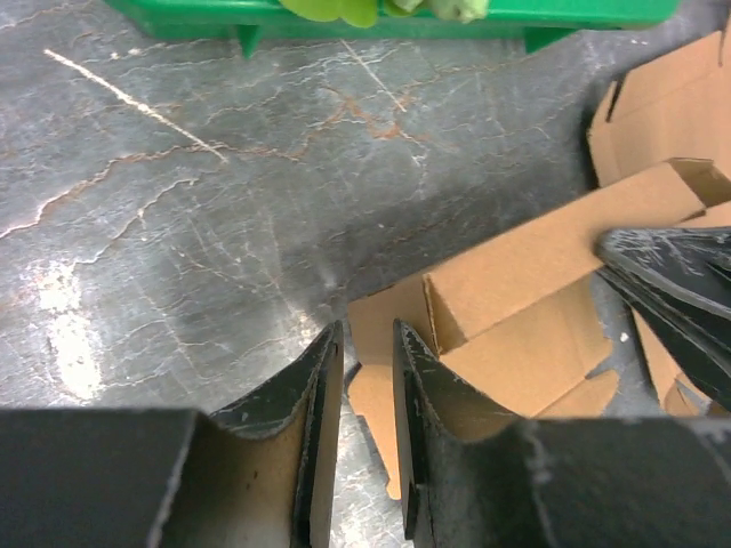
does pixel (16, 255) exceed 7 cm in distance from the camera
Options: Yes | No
Yes
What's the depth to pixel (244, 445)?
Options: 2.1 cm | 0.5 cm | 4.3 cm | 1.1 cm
4.3 cm
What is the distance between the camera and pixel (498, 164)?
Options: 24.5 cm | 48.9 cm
24.5 cm
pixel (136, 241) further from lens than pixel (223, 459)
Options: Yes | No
Yes
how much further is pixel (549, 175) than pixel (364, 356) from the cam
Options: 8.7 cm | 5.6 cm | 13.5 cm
5.6 cm
